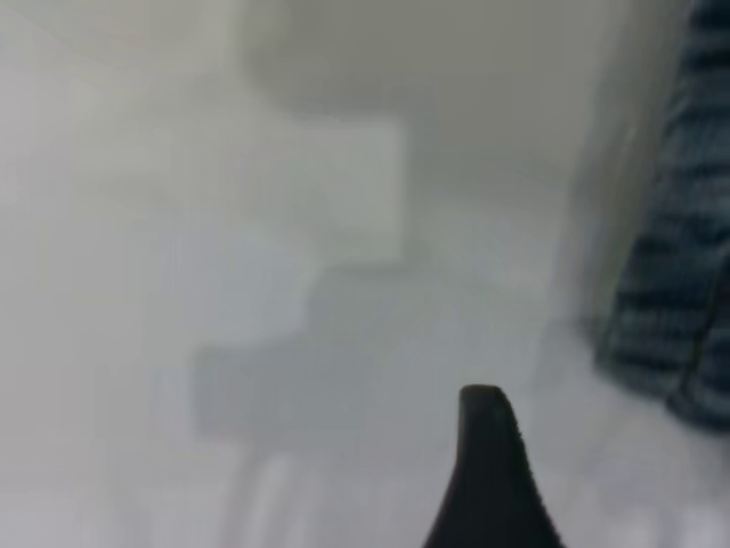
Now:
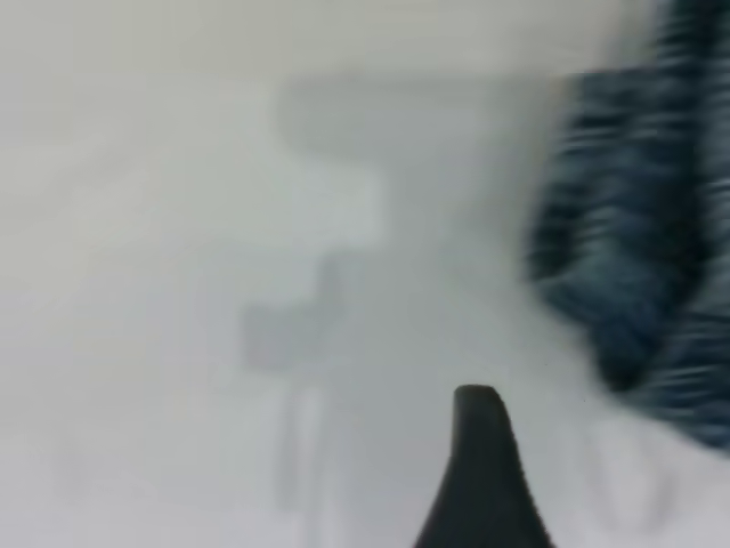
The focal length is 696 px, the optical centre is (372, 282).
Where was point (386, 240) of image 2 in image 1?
out of view
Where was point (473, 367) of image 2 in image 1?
out of view
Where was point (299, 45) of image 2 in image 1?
out of view
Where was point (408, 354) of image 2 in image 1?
out of view
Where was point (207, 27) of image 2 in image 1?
out of view
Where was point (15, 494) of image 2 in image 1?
out of view
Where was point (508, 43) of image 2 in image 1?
out of view
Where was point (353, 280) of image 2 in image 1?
out of view
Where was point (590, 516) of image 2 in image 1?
out of view
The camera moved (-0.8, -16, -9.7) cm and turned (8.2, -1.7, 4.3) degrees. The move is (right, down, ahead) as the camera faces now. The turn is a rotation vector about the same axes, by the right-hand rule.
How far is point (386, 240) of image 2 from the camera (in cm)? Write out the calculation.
Same point in image 1: out of view, so can't triangulate
Estimated depth ≈ 24.0 cm
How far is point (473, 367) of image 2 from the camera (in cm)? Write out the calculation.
Same point in image 1: out of view, so can't triangulate
Estimated depth ≈ 24.4 cm
